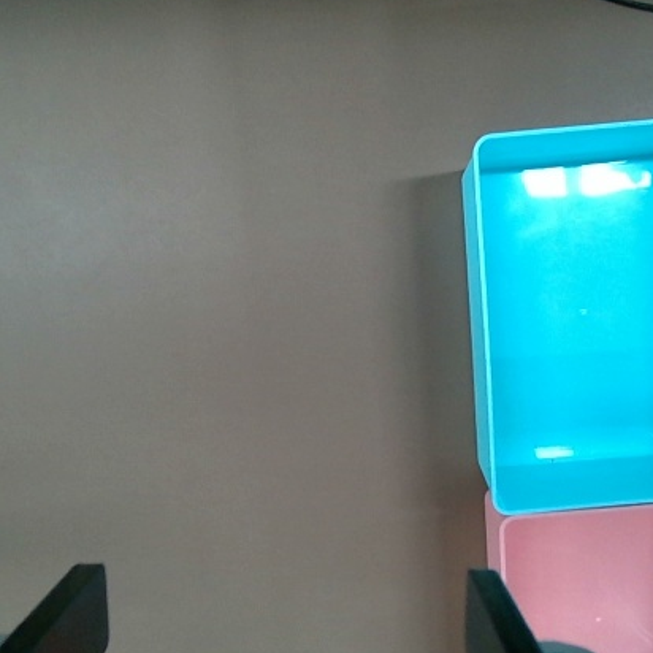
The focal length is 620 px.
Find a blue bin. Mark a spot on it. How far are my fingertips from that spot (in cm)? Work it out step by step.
Where the fingertips would meet: pixel (291, 582), depth ≈ 16.4 cm
Blue bin: pixel (618, 238), depth ≈ 59.5 cm
Forward = object depth - fingertip depth = 59.5 - 16.4 = 43.1 cm
Right of the fingertips ≈ 29.0 cm
Down from the fingertips ≈ -17.7 cm
Total distance = √(forward² + right² + down²) = √(43.1² + 29.0² + (-17.7)²) = 54.9 cm
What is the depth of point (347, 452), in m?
0.623
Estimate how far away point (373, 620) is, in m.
0.644
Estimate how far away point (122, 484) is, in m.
0.632
